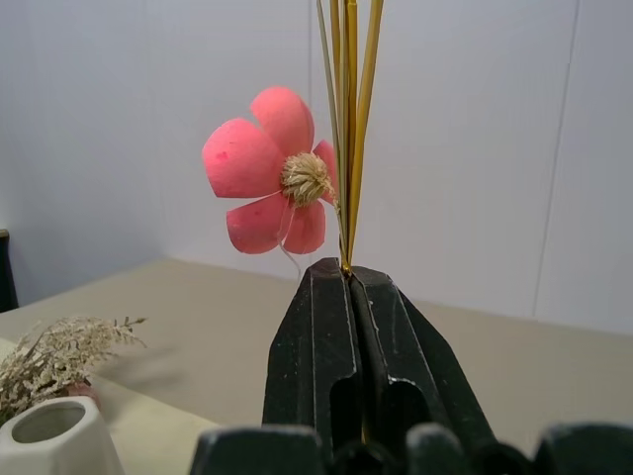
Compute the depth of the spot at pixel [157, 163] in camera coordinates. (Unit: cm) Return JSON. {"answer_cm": 85.7}
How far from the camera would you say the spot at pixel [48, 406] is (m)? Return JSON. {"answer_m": 0.206}
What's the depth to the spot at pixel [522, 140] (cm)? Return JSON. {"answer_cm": 56.0}
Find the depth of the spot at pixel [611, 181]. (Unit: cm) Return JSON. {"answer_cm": 52.6}
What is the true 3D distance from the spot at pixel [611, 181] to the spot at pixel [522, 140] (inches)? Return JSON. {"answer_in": 5.0}
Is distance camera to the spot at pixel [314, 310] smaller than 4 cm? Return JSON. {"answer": false}
